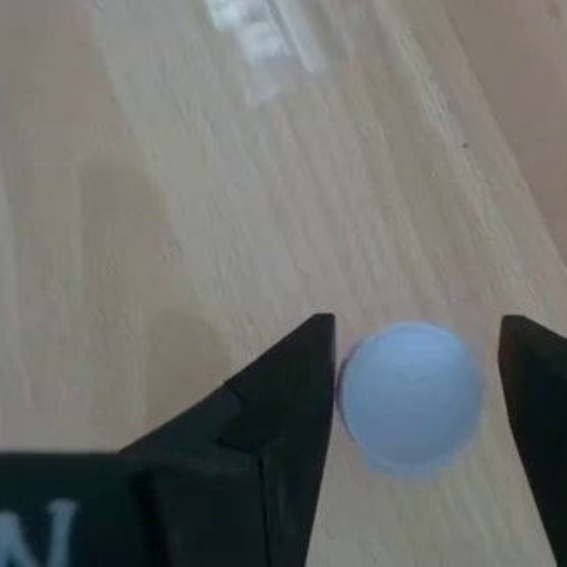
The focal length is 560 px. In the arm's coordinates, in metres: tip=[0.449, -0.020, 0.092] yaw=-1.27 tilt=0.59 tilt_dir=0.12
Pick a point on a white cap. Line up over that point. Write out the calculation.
White cap: pixel (408, 388)
Spot straight below the gripper: (421, 348)
Offset right in the image ≈ -0.004 m
Offset up in the image ≈ -0.007 m
Image right, in the arm's axes = (cos(yaw), sin(yaw)) = (cos(-1.27), sin(-1.27)) = (0.296, -0.955)
Image up, in the arm's axes = (-sin(yaw), cos(yaw)) = (0.955, 0.296)
Move = offset right · image right + offset up · image up = -0.004 · (0.296, -0.955) + (-0.007) · (0.955, 0.296) = (-0.008, 0.002) m
New position = tip + move = (0.449, -0.020) + (-0.008, 0.002) = (0.441, -0.018) m
Length of the move = √((-0.008)² + 0.002²) = 0.008 m
Lined up already (within 0.02 m)? 0.008 < 0.02, so yes
